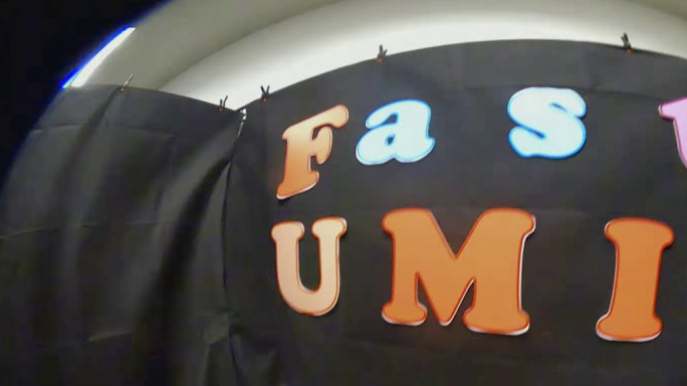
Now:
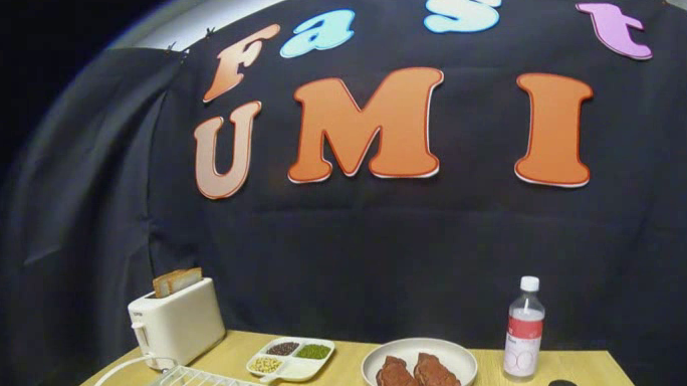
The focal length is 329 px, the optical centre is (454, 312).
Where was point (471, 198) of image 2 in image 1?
[556, 351]
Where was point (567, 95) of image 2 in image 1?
[651, 244]
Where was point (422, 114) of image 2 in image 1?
[515, 268]
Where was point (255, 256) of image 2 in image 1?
[347, 375]
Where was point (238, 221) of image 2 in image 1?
[328, 339]
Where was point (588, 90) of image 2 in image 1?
[669, 235]
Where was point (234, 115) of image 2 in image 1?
[316, 227]
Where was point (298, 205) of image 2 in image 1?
[392, 340]
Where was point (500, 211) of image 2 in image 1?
[581, 363]
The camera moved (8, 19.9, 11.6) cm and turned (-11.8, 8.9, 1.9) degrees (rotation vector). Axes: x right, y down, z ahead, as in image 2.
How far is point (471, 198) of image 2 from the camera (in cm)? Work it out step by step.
Match in image 1: (556, 351)
Lens distortion: too large to triangulate
Estimated depth ≈ 60.2 cm
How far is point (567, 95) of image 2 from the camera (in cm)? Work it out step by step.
Match in image 1: (651, 244)
Lens distortion: too large to triangulate
Estimated depth ≈ 48.5 cm
